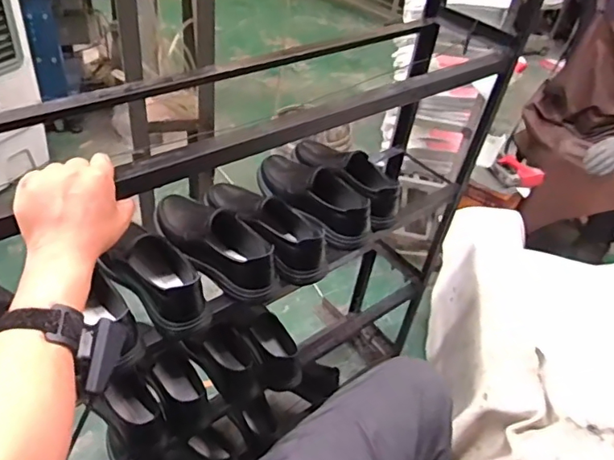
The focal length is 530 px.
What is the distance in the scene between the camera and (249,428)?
125.7 cm

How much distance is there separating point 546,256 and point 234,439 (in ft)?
3.916

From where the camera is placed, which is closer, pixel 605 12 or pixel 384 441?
pixel 384 441

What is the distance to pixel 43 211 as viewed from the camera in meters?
0.486

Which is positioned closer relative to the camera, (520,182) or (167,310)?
(167,310)

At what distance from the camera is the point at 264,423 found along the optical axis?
1.256 meters

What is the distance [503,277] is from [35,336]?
1530 mm

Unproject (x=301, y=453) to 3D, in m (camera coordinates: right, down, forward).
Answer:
(-0.007, 0.257, 0.607)

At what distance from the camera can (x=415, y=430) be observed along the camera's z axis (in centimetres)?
63.3

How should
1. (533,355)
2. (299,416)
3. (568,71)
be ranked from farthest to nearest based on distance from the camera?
(568,71) → (299,416) → (533,355)

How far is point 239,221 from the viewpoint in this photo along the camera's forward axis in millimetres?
864

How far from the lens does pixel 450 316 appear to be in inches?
62.53

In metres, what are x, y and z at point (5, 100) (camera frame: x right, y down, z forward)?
(-1.108, -0.475, 1.865)

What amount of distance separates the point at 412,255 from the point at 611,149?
0.788m

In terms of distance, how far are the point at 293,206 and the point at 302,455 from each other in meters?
0.449

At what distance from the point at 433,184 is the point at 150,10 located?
4.133ft

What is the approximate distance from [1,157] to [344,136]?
1321 millimetres

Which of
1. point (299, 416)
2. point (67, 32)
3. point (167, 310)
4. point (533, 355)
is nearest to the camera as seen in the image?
point (167, 310)

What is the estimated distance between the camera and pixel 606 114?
199.3 cm

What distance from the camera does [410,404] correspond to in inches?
25.57

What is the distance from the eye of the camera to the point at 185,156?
59.5 centimetres

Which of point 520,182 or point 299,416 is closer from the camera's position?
point 299,416

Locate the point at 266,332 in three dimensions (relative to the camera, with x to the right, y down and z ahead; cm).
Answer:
(-8.6, 21.8, 111.4)
